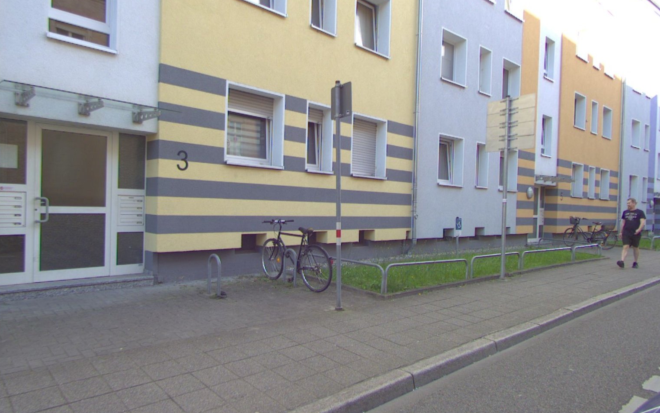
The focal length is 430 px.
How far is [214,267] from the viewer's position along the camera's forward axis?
7239mm

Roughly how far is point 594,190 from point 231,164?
1863 centimetres

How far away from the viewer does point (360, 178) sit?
9.74 metres

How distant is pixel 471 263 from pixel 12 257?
878 centimetres

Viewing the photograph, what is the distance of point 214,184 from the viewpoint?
6.98 meters

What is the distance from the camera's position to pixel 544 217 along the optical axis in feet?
57.6

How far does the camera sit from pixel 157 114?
6309 millimetres

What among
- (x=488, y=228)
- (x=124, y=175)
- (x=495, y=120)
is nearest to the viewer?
(x=124, y=175)

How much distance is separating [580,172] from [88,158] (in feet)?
62.5

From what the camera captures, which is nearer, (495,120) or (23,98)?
(23,98)

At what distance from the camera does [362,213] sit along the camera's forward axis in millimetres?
9810

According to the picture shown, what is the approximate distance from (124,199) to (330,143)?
4.32 meters

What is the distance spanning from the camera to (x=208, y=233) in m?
6.96

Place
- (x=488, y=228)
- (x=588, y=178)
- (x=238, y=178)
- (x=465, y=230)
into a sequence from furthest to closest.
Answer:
(x=588, y=178) > (x=488, y=228) > (x=465, y=230) > (x=238, y=178)

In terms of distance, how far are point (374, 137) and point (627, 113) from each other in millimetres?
17909

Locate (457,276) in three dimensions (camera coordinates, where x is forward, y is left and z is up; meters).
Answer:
(8.29, -2.36, -1.27)

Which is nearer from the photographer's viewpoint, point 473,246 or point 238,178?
point 238,178

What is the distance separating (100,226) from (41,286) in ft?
3.80

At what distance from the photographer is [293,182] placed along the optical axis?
8275 millimetres

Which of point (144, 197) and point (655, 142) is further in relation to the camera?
point (655, 142)

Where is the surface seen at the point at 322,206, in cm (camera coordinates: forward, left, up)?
(888, 16, 0)

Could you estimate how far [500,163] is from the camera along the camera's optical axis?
14.0 m

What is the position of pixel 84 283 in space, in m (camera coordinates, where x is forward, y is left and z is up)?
(5.65, 3.39, -1.02)
